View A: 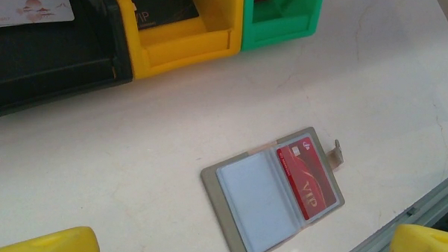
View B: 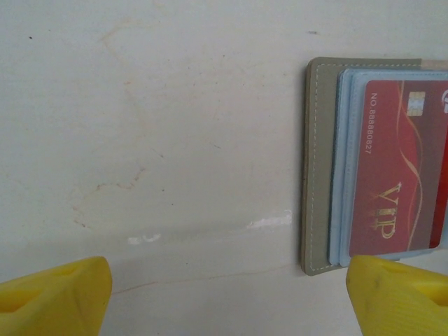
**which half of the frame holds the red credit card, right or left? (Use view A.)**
right

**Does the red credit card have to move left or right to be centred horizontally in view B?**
left

